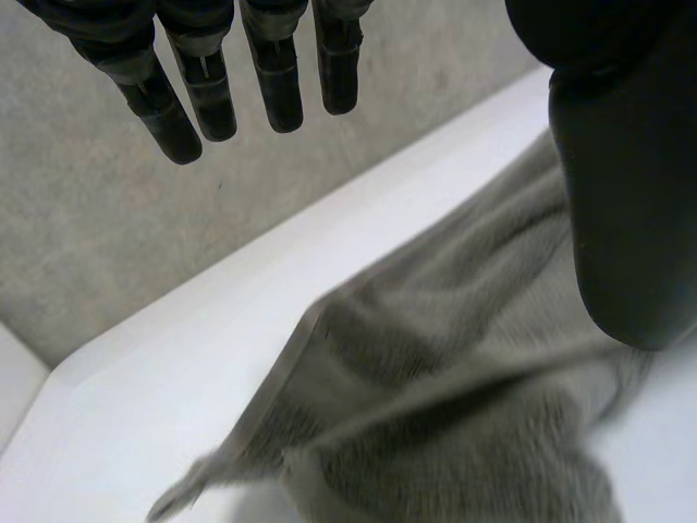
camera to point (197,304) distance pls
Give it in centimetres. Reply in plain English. Depth: 56.5cm.
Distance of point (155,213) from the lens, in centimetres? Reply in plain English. It's 63.3cm away.
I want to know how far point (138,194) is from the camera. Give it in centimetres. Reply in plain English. 61.9cm from the camera.
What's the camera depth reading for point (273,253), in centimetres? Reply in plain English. 59.8cm or so.
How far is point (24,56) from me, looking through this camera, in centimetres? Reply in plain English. Estimated at 53.6cm.
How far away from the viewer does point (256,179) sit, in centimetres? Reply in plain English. I'd estimate 67.3cm.
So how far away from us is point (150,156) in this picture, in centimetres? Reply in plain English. About 61.2cm from the camera.
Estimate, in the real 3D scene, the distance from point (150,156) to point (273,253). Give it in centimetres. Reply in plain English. 22.9cm
